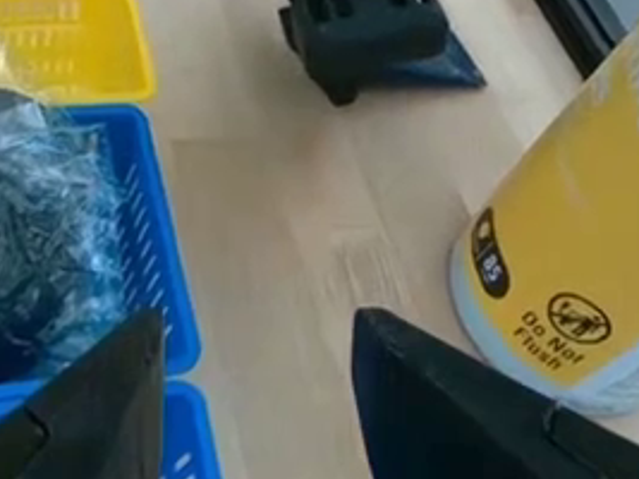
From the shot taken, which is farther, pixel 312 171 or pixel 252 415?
pixel 312 171

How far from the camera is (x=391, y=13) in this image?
1.050ft

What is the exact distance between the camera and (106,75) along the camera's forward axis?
35.2 cm

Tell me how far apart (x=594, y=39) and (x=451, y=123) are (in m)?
0.117

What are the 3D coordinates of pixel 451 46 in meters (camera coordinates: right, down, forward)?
(0.074, -0.112, 0.463)

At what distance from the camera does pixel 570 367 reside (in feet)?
1.072

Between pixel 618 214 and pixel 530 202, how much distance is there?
0.043 metres

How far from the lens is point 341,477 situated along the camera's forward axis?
30.8 cm

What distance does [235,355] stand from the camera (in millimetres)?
320

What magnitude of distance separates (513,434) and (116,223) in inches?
8.86

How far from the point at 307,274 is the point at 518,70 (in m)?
0.205

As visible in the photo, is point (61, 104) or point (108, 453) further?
point (61, 104)

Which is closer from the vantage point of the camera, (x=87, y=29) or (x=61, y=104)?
(x=61, y=104)

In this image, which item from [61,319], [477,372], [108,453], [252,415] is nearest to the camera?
[108,453]

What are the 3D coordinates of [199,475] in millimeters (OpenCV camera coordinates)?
(-37, 72, 238)

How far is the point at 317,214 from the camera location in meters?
0.372

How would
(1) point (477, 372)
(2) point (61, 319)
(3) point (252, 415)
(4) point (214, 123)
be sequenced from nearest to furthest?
(1) point (477, 372)
(2) point (61, 319)
(3) point (252, 415)
(4) point (214, 123)

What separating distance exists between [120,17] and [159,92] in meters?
0.054

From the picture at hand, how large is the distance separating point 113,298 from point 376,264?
5.48 inches

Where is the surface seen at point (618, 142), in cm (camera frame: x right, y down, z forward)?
(9.5, -3.2, 27.2)

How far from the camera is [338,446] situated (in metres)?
0.314

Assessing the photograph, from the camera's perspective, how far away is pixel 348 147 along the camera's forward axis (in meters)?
0.401

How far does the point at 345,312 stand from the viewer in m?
0.348
